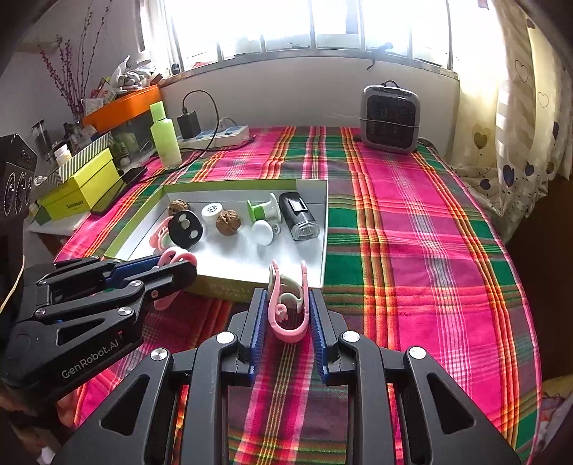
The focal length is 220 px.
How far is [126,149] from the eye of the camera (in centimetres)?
50.6

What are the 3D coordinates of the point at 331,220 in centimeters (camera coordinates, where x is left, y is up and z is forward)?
(-5.3, 2.3, 24.8)

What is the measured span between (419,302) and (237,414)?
17.3 cm

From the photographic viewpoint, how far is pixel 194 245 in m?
0.238

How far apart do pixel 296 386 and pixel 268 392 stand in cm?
2.0

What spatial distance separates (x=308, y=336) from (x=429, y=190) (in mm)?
281

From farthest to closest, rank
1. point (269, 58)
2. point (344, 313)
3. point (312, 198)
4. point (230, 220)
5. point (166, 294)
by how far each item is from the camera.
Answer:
point (269, 58) > point (312, 198) > point (230, 220) > point (344, 313) > point (166, 294)

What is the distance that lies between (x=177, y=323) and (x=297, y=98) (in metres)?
0.613

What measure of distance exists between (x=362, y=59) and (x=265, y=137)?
13.99 inches

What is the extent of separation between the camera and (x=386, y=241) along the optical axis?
0.212 metres

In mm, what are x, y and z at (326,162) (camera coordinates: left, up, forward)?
(-71, 133, 354)

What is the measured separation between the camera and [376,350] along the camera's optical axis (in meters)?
0.068

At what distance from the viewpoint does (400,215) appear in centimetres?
24.4

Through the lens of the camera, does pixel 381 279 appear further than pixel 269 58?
No

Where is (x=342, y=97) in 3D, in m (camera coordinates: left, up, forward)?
(-0.161, 0.398, 0.506)

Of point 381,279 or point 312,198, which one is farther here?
point 312,198

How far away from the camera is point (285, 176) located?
0.330 m

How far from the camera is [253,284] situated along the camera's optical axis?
156 millimetres

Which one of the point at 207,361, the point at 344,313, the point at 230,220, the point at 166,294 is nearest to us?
the point at 207,361

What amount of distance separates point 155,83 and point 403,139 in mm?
721

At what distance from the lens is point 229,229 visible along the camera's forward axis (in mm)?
231

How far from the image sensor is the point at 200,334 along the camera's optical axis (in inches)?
6.48
